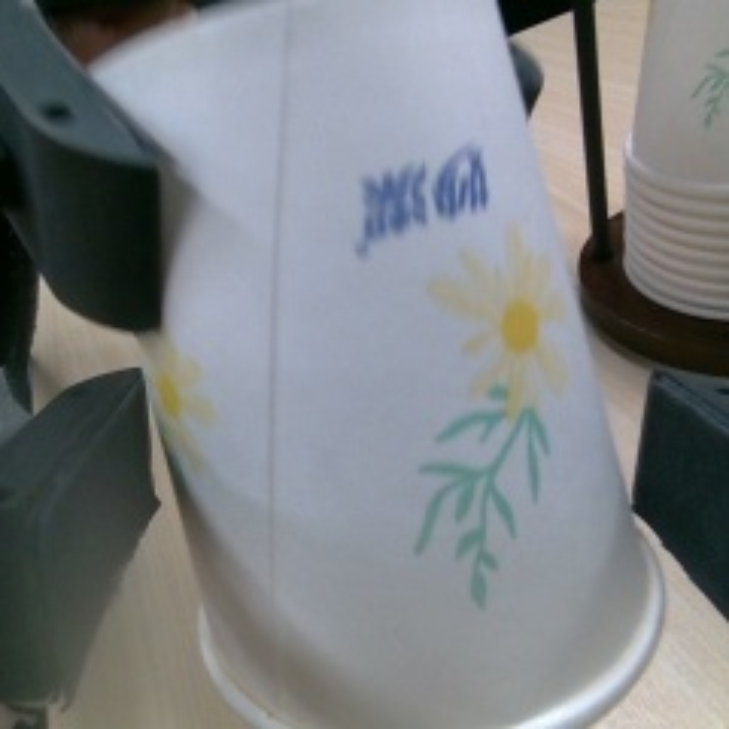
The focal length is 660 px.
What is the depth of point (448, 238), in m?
0.066
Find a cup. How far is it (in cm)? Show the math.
Pixel: (423, 566)
Edges: (155, 415), (580, 328)
Size in pixels = sqrt((580 - 155)^2 + (415 - 328)^2) = 434 px
Physical size: about 5.1 cm
Depth = focal length * physical size / size in pixels = 660 * 5.1 / 434 = 7.8 cm
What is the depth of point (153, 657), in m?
0.183
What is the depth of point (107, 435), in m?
0.075
